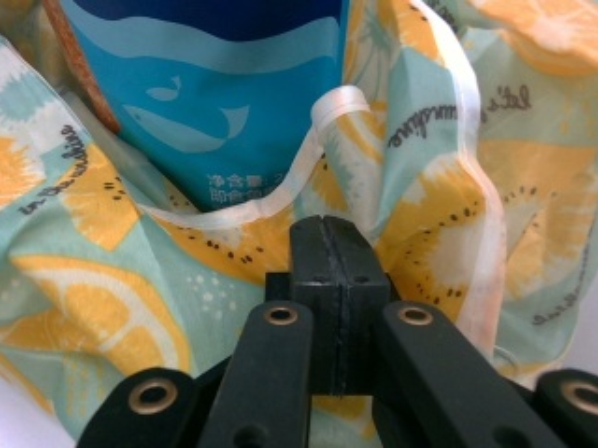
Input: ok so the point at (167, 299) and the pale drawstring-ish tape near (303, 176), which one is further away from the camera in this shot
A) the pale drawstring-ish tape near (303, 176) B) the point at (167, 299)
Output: A) the pale drawstring-ish tape near (303, 176)
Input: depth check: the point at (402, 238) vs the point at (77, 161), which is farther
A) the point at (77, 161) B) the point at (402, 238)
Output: A) the point at (77, 161)
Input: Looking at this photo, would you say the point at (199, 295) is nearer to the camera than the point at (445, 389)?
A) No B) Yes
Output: A) No
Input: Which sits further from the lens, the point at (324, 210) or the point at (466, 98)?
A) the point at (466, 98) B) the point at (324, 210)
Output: B) the point at (324, 210)
